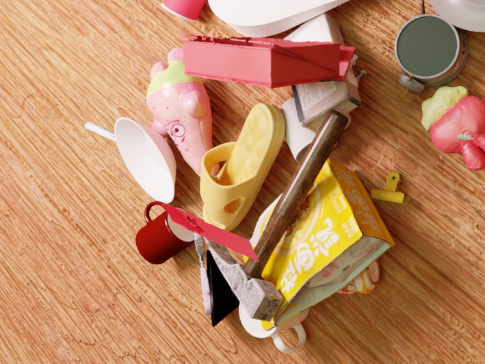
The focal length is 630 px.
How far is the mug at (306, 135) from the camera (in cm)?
98.0
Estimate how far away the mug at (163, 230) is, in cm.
111.1
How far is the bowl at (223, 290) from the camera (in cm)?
103.5
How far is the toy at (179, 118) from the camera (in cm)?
109.0
